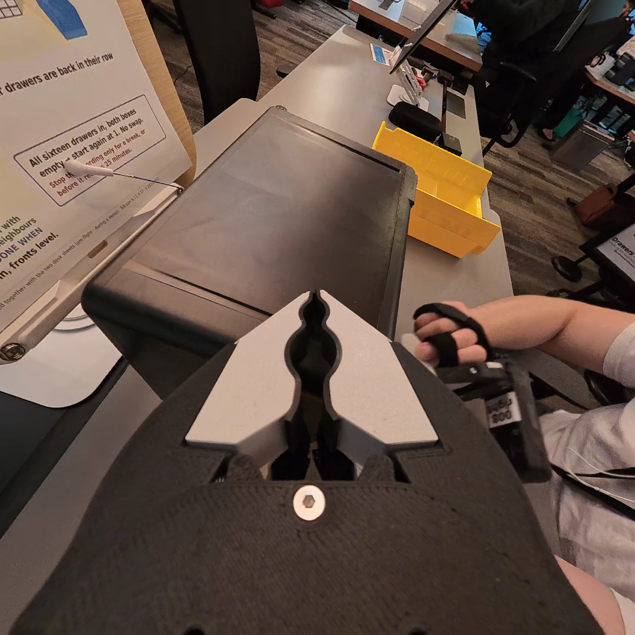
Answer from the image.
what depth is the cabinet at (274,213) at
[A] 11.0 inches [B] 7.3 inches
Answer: [B]
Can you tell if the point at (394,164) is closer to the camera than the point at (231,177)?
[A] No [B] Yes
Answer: [A]
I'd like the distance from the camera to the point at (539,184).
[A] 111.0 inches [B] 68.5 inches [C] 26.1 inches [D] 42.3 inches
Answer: [A]
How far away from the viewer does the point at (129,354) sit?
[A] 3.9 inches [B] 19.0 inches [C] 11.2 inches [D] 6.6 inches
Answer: [D]
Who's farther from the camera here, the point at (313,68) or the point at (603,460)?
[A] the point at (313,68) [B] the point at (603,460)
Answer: [A]
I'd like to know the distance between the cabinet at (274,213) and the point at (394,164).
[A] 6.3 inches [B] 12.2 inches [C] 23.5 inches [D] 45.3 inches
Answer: [A]
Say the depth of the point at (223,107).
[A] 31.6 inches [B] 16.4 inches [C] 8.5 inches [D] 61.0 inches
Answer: [A]
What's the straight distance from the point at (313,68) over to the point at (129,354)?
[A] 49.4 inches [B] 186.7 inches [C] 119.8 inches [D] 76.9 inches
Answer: [A]
